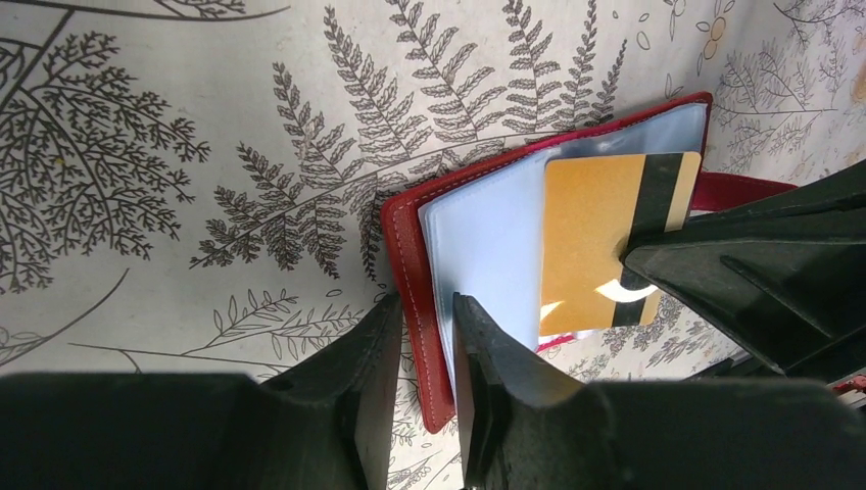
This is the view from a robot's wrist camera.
my fingertips and the red cover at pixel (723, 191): how far apart, in centimeters? Answer in JSON.
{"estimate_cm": 15.7}
Gripper pointing at the thin tan credit card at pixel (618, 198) with under 4 centimeters of offset from its axis? Answer in JSON.
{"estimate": false}
How far does the arm still need to advance before the fingertips are even with the thin tan credit card, in centimeters? Answer in JSON.
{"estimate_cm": 3.7}
